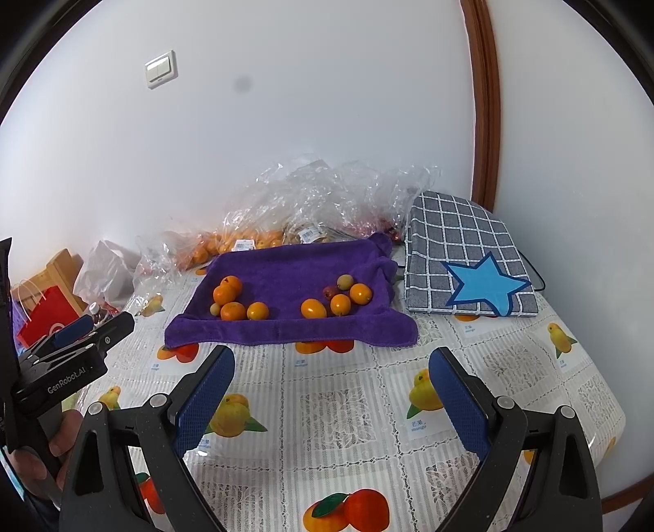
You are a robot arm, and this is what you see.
Query: how far between the spot at (346,387) and the spot at (213,194)
I need it in centimetres. Answer in JSON.
Result: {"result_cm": 56.6}
Query: What is the range offset of the spot at (217,148) behind the spot at (346,387)? I need it in centimetres. Answer in JSON.
Result: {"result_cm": 23.1}
Query: Camera distance of the spot at (434,233)? I need it in centimetres. Answer in JSON.
Result: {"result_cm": 46.7}
